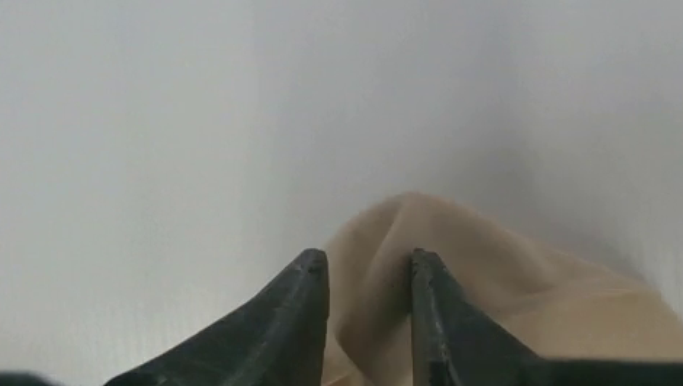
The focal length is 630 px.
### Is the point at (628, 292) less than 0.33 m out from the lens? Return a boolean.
True

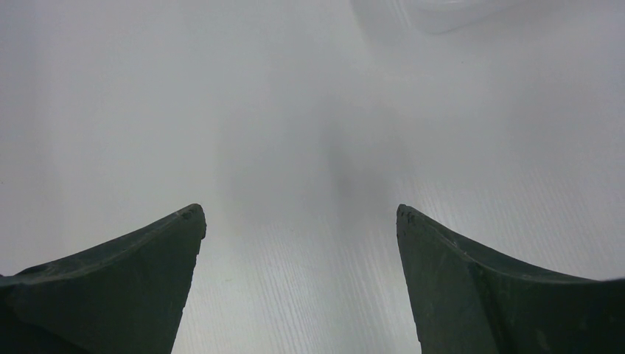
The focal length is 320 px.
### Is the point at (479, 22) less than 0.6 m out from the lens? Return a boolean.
True

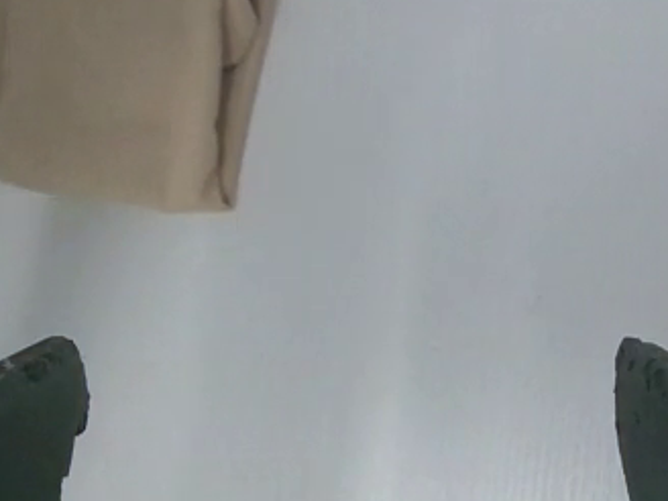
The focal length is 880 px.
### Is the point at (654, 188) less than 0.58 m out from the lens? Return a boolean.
True

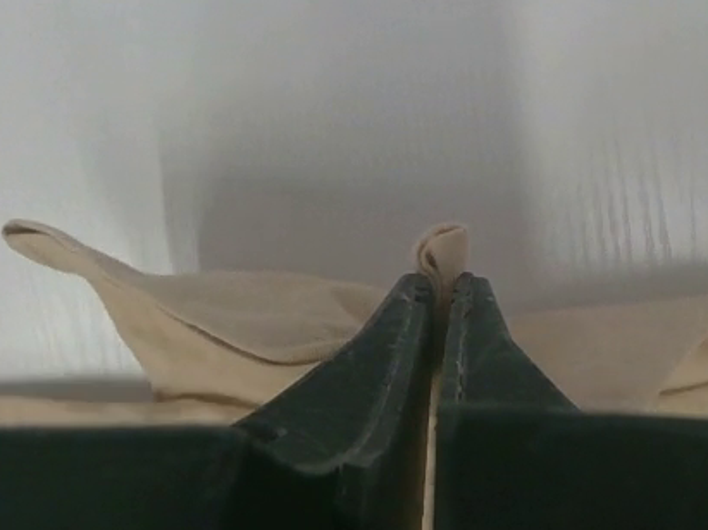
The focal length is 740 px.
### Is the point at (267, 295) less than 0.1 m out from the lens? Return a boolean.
False

